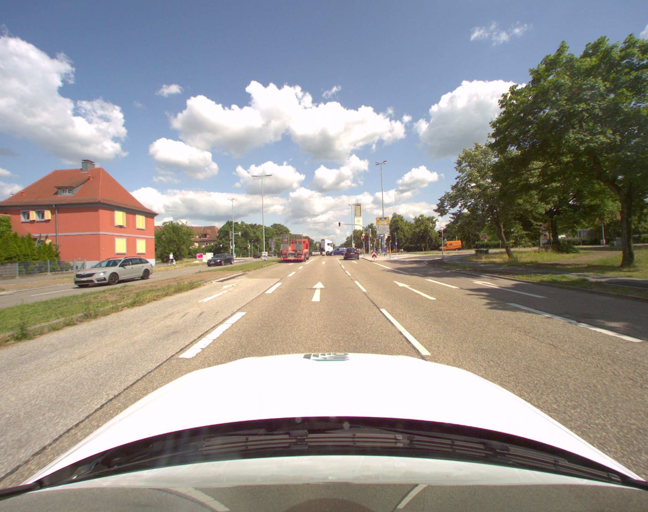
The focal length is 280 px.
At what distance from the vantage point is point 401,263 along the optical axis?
26.1 m

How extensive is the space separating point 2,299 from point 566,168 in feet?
88.6

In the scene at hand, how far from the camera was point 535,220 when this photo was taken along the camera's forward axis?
27.9 metres

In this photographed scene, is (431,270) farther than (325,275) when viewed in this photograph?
Yes

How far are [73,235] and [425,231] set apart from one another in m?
69.0

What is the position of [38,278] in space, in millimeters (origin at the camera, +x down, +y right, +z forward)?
(1604, -20882, 20219)

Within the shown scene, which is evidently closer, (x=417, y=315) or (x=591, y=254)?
(x=417, y=315)

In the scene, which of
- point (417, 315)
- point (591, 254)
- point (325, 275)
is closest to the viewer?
point (417, 315)

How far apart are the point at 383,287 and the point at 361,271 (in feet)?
24.7

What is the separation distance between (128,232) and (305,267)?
20.2m

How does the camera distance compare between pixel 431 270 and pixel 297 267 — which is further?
pixel 297 267

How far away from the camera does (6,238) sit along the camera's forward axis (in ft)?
63.9

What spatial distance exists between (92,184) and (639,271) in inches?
1609

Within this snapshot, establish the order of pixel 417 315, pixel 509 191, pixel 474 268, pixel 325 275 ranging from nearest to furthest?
pixel 417 315
pixel 325 275
pixel 474 268
pixel 509 191

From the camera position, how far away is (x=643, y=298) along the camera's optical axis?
7.42m

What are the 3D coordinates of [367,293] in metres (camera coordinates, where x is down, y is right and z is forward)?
(1.25, 1.50, 9.49)

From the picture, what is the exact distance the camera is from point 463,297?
840 cm

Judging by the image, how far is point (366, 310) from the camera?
6.91m

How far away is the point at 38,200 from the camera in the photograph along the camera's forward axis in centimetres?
2630

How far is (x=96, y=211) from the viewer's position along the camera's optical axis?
2549 cm

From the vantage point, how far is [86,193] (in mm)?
26778

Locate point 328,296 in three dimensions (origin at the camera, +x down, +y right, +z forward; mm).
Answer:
(1286, 138, 8956)

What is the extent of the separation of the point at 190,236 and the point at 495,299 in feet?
148
